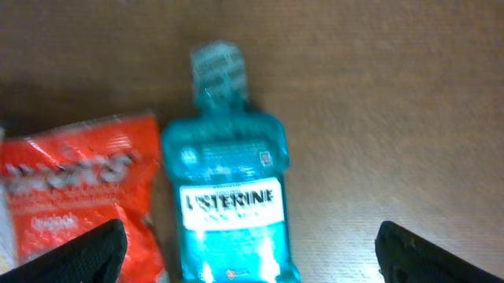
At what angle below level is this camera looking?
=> 89°
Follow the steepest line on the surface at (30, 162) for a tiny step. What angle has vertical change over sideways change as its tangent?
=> 15°
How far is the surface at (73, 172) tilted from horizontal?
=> 11°
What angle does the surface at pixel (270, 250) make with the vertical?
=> 73°
